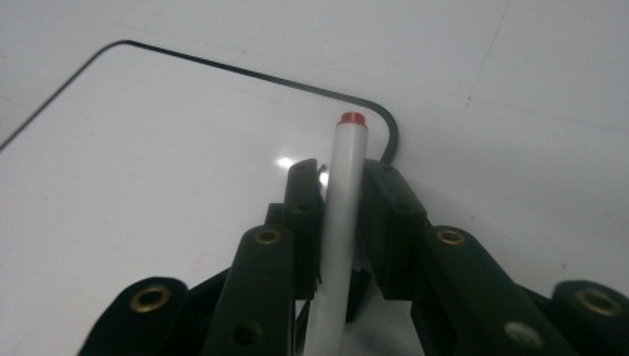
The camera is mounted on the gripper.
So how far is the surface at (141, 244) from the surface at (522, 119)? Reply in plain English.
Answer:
As the crow flies, the surface at (141, 244) to the surface at (522, 119) is 15.9 cm.
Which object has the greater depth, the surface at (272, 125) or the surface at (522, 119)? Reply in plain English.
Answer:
Between the surface at (522, 119) and the surface at (272, 125), the one that lies farther from the camera is the surface at (272, 125).
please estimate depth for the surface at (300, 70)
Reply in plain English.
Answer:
The surface at (300, 70) appears at a camera distance of 16.4 cm.
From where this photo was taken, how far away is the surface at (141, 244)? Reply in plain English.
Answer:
The distance between the lens and the surface at (141, 244) is 13.2 cm.
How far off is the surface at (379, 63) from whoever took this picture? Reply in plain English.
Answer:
Looking through the camera, the surface at (379, 63) is about 15.4 cm away.
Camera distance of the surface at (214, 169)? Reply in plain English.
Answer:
The distance from the camera to the surface at (214, 169) is 14.1 cm.
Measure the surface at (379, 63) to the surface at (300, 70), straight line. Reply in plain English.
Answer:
The surface at (300, 70) lies at a distance from the surface at (379, 63) of about 3.9 cm.
